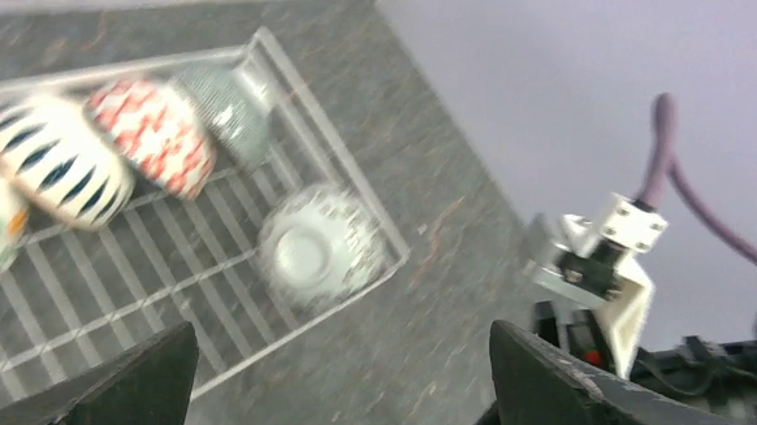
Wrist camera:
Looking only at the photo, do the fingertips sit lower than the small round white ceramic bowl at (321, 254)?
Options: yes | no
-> yes
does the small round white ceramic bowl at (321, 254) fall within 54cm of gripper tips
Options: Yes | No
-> Yes
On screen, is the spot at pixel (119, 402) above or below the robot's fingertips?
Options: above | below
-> below
